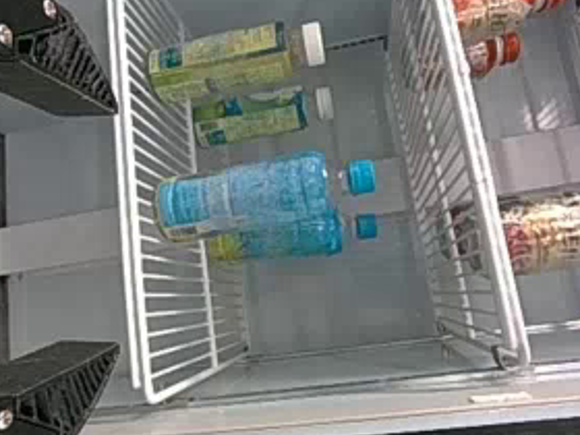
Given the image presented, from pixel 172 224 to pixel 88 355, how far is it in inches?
10.62

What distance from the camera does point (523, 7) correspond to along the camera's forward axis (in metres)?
0.430

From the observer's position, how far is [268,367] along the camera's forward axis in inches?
22.09

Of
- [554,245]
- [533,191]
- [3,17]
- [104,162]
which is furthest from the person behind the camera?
[104,162]

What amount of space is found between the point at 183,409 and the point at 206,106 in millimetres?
362

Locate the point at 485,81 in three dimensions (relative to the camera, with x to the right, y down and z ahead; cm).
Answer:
(30.4, -21.2, 71.3)

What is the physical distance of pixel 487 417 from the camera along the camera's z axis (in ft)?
0.841

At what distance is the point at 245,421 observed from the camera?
0.313m

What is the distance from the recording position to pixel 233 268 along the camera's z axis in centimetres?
70.1

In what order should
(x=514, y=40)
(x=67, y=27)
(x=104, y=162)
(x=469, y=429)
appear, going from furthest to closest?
(x=104, y=162) → (x=514, y=40) → (x=469, y=429) → (x=67, y=27)

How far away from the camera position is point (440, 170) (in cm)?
50.3

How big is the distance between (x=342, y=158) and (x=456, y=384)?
0.447 metres

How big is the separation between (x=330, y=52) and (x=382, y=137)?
0.162m

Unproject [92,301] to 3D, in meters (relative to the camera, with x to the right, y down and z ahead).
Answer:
(-0.341, 0.145, 0.758)

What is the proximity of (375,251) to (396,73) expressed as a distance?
26.5 centimetres

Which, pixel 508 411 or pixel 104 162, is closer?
pixel 508 411

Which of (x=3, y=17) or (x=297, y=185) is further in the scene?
(x=297, y=185)

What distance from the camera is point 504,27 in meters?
0.446

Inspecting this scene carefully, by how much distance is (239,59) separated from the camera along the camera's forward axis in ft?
1.440

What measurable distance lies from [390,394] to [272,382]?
0.151m

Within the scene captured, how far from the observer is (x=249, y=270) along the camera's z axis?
2.347 ft

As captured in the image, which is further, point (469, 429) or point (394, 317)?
point (394, 317)

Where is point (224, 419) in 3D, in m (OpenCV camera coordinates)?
(-0.048, 0.148, 0.323)
